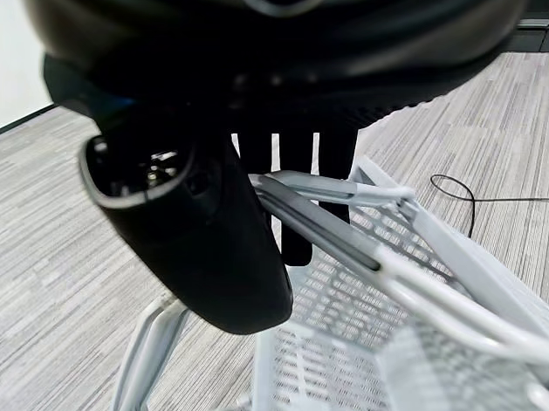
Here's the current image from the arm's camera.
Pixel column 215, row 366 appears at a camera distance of six hundred seventeen millimetres.
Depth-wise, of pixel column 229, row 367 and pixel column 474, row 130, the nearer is pixel column 229, row 367.
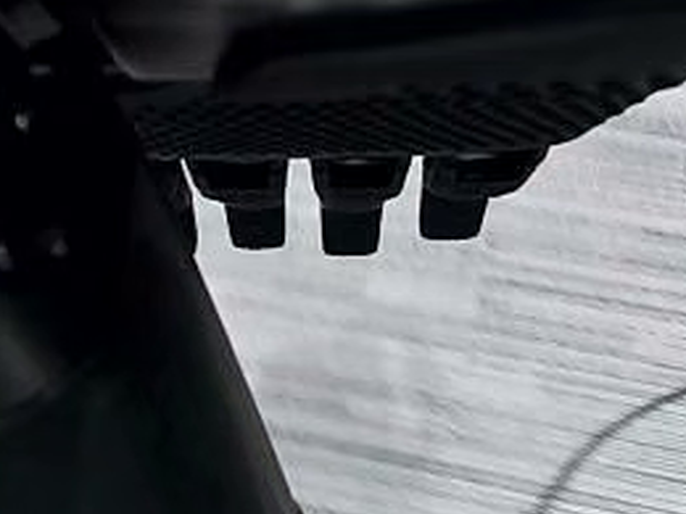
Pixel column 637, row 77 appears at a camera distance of sixty-nine millimetres.
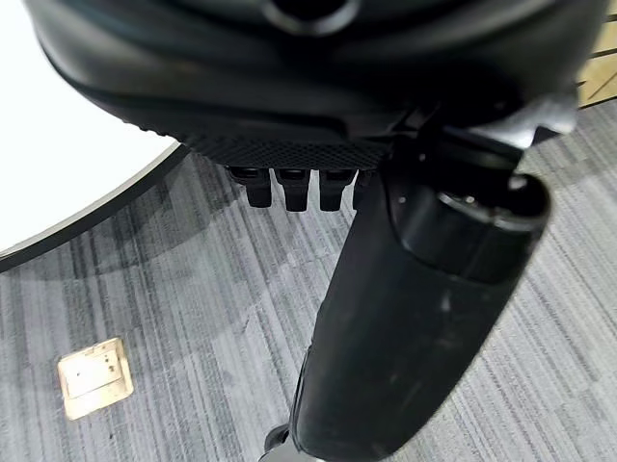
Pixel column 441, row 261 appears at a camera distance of fifty-two millimetres.
